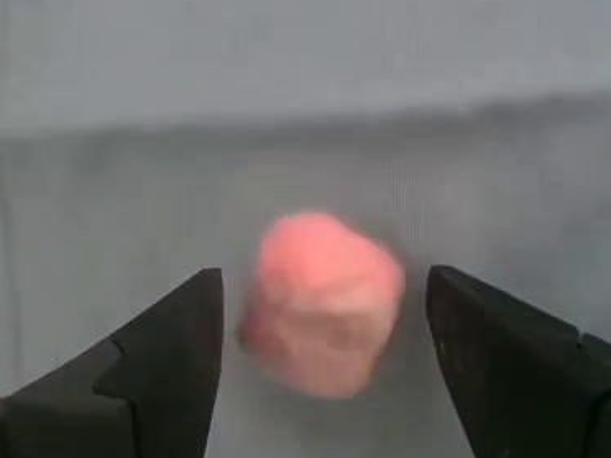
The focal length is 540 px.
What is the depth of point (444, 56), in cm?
11.8
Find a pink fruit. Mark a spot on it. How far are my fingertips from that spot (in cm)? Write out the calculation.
Where the fingertips would meet: pixel (327, 285), depth: about 10.9 cm
Pink fruit: pixel (322, 304), depth: about 10.4 cm
Ahead = object depth - fingertip depth = 10.4 - 10.9 = -0.5 cm
Right of the fingertips: about -0.1 cm
Down from the fingertips: about 0.3 cm
Total distance = sqrt(ahead^2 + right^2 + down^2) = sqrt((-0.5)^2 + (-0.1)^2 + 0.3^2) = 0.6 cm
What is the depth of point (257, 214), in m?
0.12
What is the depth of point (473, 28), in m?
0.12
